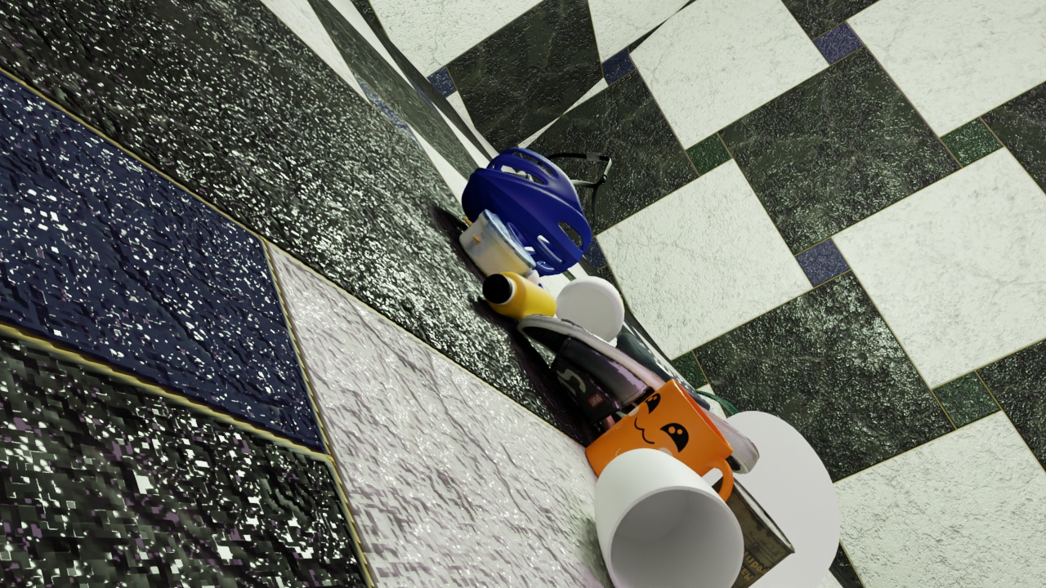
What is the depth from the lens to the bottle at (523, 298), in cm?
77.6
